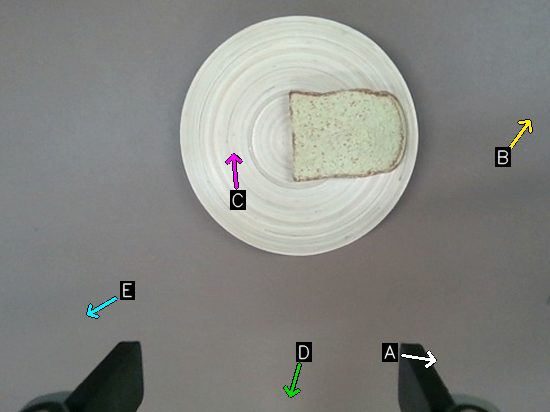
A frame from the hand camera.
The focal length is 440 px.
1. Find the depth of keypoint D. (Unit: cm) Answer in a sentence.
Along the camera's viewing axis, keypoint D is 67.1 centimeters out.
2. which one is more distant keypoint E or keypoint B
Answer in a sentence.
From the camera's viewpoint, the farther of keypoint E and keypoint B is keypoint E.
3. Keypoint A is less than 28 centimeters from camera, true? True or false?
False.
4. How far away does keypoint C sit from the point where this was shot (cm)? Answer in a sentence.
The distance between the lens and keypoint C is 59.1 centimeters.
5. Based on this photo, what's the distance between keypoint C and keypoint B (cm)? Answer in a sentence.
A straight line from keypoint C to keypoint B would be 39.4 centimeters long.
